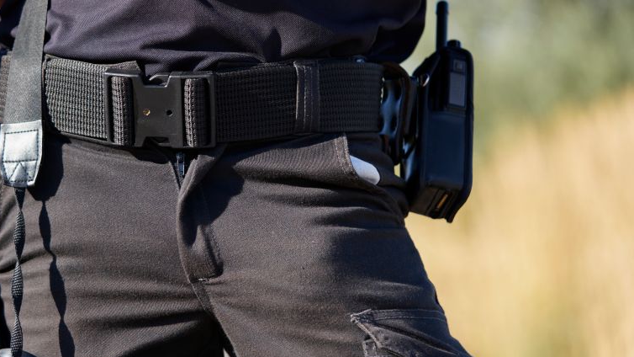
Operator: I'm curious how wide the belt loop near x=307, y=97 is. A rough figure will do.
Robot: Around 17 mm, I'd say.
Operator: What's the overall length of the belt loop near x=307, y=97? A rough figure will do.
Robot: Looks like 55 mm.
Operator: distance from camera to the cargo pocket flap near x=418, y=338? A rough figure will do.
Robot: It's about 951 mm away.
